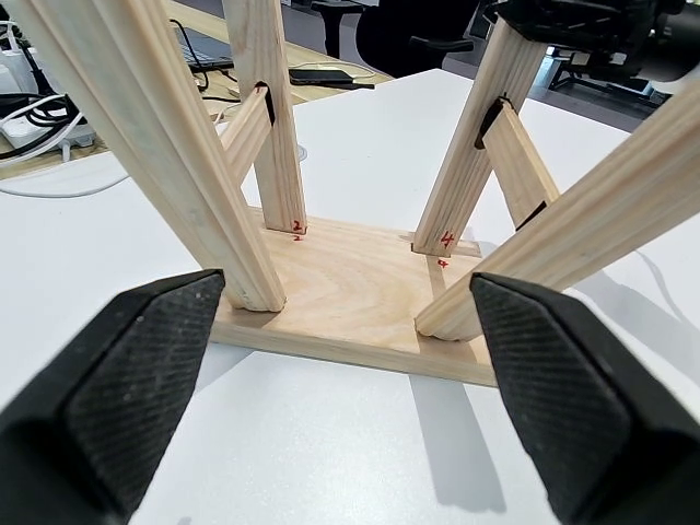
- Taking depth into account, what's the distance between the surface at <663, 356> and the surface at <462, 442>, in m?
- Somewhere around 0.220 m.
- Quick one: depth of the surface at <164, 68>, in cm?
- Around 8.0 cm.
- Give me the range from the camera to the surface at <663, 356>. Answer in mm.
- Close to 287 mm.
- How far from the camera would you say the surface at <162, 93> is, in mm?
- It's about 84 mm away.
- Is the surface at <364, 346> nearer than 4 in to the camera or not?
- no
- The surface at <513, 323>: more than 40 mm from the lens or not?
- yes
